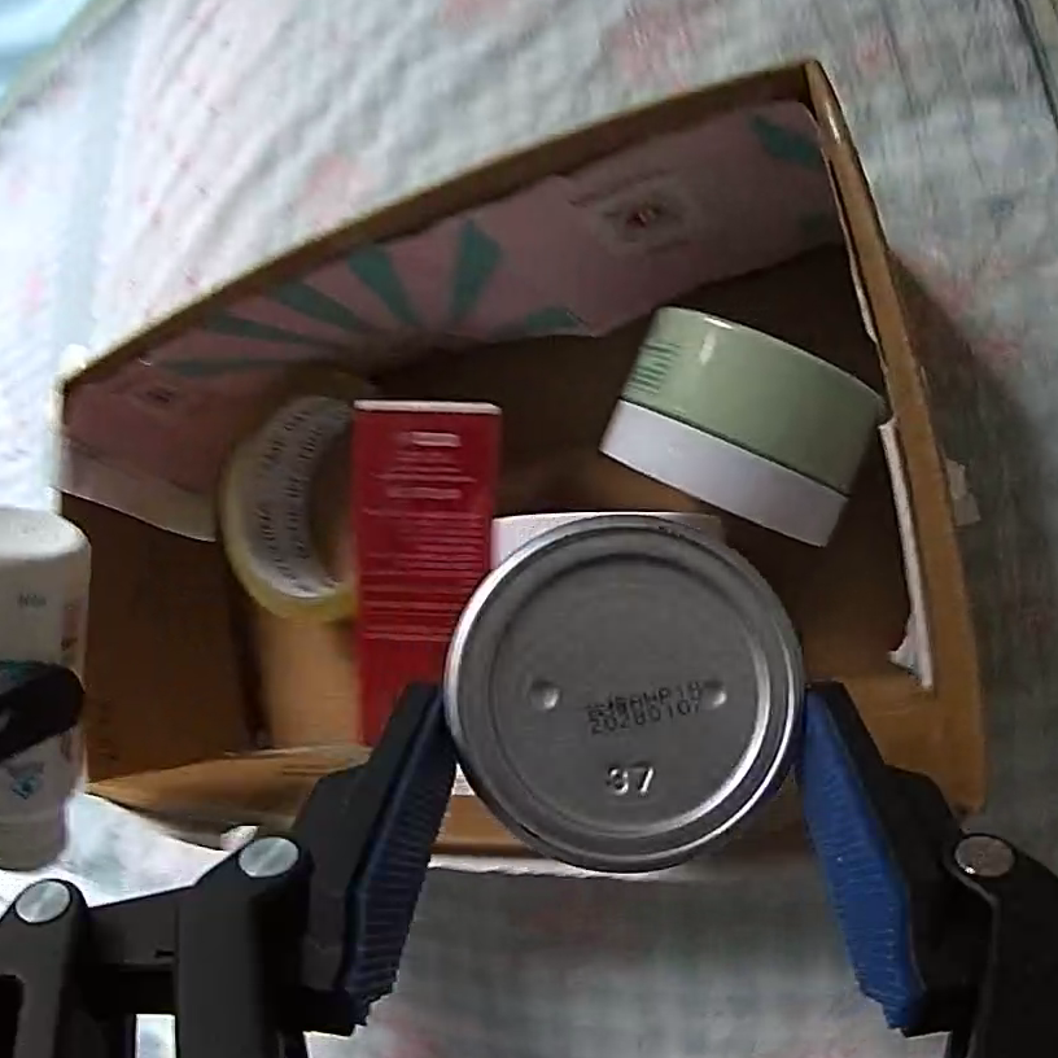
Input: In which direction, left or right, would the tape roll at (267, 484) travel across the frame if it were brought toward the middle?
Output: right
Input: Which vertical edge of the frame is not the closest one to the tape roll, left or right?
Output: right
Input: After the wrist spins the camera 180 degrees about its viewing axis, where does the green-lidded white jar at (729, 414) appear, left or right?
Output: left
